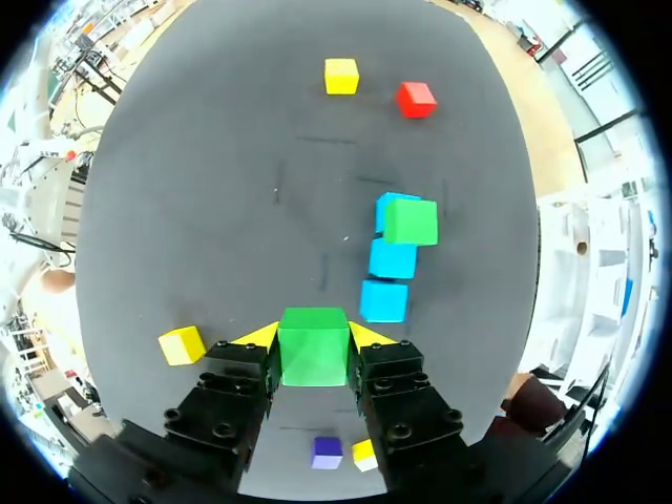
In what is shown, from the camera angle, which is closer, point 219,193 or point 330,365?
point 330,365

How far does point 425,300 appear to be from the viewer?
0.625 ft

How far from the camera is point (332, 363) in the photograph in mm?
88

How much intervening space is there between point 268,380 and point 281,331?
0.02 metres

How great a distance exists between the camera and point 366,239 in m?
0.19

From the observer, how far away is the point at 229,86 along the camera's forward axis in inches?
7.73

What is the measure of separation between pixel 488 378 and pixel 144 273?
1.435 ft

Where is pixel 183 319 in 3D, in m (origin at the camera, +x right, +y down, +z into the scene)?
(-0.139, 0.076, 0.183)

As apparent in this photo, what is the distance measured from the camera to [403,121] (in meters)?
0.20

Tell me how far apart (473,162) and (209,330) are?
0.33 meters

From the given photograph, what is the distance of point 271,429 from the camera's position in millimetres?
179

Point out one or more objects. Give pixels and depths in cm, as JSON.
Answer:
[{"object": "green cube", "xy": [314, 355], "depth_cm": 8.7}]

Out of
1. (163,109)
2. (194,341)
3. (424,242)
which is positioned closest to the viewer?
(424,242)

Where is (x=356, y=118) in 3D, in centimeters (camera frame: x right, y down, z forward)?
(3.6, -12.8, 19.8)

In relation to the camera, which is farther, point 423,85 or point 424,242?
point 423,85

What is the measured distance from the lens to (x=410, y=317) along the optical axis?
0.19 metres

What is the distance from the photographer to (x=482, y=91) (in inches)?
8.14

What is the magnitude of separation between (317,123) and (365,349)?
20.0cm
